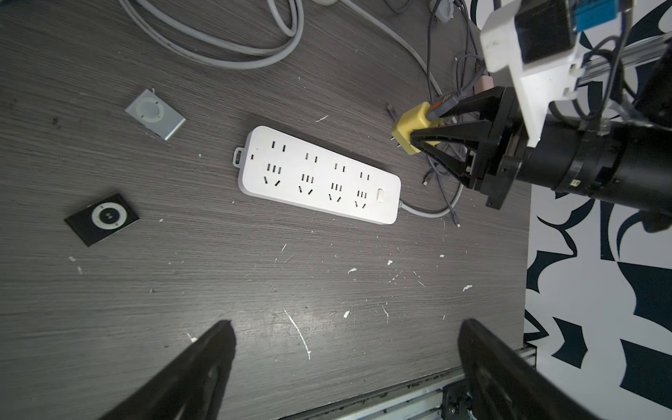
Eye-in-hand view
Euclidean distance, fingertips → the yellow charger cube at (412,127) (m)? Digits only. 0.21
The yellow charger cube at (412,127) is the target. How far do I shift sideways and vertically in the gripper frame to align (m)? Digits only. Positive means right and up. 0.07, 0.04
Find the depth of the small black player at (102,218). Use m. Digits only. 0.21
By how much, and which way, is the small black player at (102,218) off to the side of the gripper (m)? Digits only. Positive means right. -0.21
